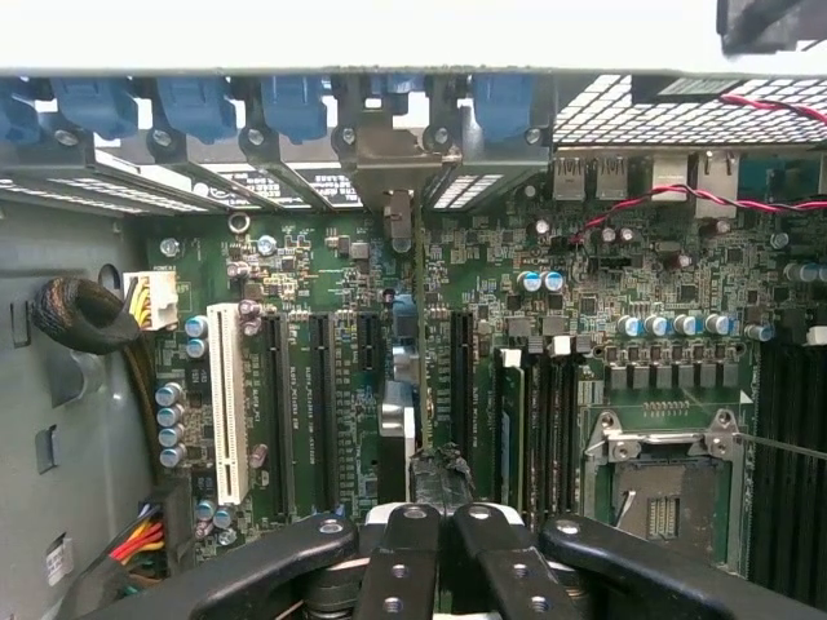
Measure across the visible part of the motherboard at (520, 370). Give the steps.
Actual size ≈ 27.4 cm
Endpoints: (157, 361), (757, 377)
Size in pixels = √((757 - 157)² + (377 - 361)²) = 600 px
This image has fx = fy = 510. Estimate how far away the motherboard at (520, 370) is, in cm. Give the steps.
Depth = focal length × actual size / size in pixels = 510 × 27.4 / 600 = 23.3 cm
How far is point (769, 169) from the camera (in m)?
0.218
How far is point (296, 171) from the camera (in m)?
0.131
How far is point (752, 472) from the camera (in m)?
0.239
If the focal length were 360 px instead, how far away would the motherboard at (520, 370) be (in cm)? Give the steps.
Depth = focal length × actual size / size in pixels = 360 × 27.4 / 600 = 16.4 cm
